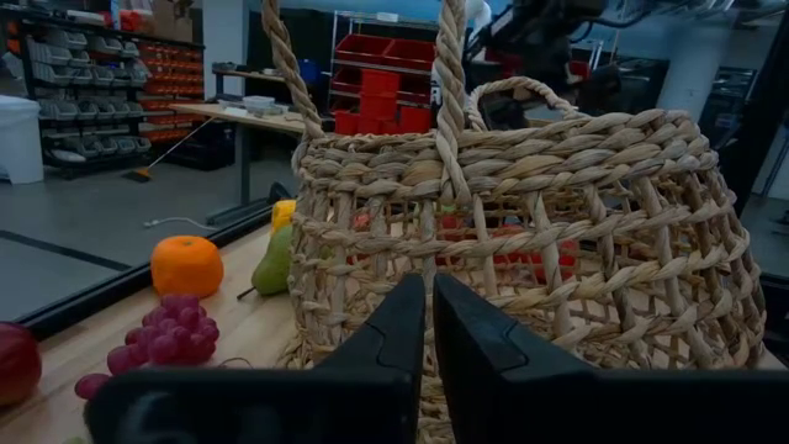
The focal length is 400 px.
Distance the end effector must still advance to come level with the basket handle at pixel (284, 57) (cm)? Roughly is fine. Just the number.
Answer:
14
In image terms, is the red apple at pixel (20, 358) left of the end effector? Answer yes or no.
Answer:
Yes.
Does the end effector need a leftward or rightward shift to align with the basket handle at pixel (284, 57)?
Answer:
left
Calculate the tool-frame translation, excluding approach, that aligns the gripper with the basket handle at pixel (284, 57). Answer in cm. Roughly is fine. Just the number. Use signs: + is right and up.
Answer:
[-7, 7]
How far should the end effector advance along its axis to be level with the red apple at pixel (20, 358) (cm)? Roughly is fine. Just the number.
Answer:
14
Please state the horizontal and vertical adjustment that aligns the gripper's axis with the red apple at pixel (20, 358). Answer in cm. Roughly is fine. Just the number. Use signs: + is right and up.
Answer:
[-28, -13]
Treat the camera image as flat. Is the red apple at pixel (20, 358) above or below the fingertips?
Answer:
Below.
